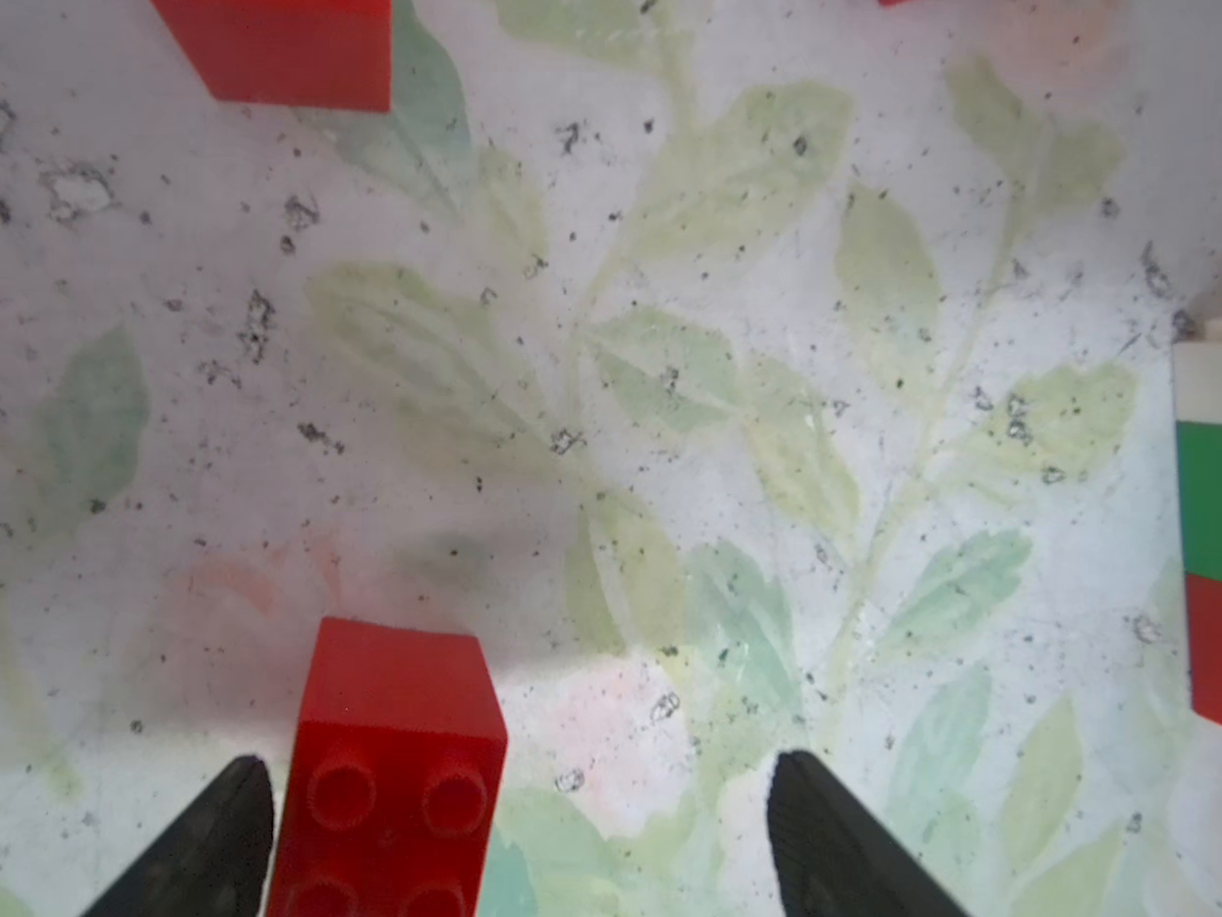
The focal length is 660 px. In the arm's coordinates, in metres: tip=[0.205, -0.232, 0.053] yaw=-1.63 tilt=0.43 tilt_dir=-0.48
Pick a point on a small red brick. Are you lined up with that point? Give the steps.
Small red brick: at (389, 790)
Spot straight below the gripper: (491, 661)
Gap right in the image ~ -0.020 m
Gap up in the image ~ 0.002 m
Image right, in the arm's axes = (cos(yaw), sin(yaw)) = (cos(-1.63), sin(-1.63)) = (-0.059, -0.998)
Image up, in the arm's axes = (-sin(yaw), cos(yaw)) = (0.998, -0.059)
Move = gap right * image right + gap up * image up = -0.020 * (-0.059, -0.998) + 0.002 * (0.998, -0.059) = (0.003, 0.020) m
Goal = tip + move = (0.205, -0.232) + (0.003, 0.020) = (0.208, -0.212) m
Length of the move = sqrt(0.003**2 + 0.020**2) = 0.02022 m
Lined up (within 0.02 m)? 0.02022 >= 0.02, so no
